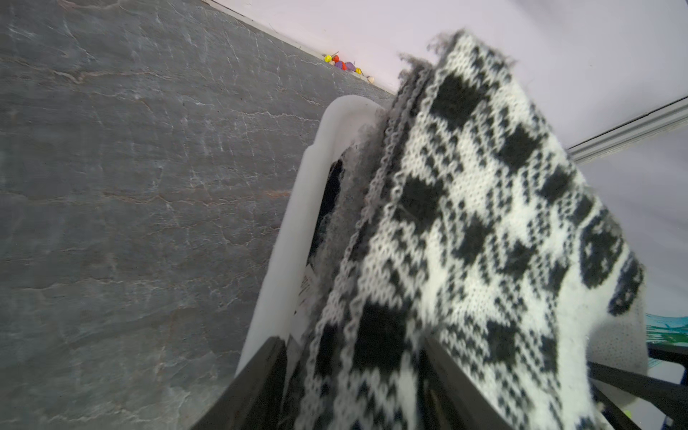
Depth of pixel x=300, y=52 from the viewer?
12.0 inches.

Say whether pixel x=166, y=348 sits closer to the lens than pixel x=199, y=189 does.
Yes.

Which has more distance from the camera: pixel x=551, y=227 or pixel x=605, y=189?
Pixel x=605, y=189.

If I'm looking through this camera, how far away is pixel x=529, y=318?
5.3 inches.

